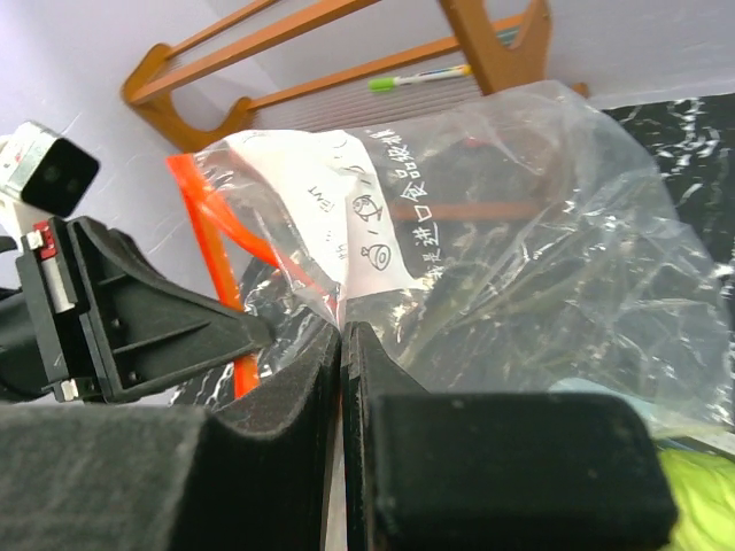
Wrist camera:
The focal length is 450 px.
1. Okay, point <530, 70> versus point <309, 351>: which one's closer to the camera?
point <309, 351>
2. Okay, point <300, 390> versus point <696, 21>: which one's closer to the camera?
point <300, 390>
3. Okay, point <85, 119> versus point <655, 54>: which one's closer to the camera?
point <655, 54>
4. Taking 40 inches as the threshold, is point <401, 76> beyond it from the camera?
no
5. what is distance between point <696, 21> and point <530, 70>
7.2 inches
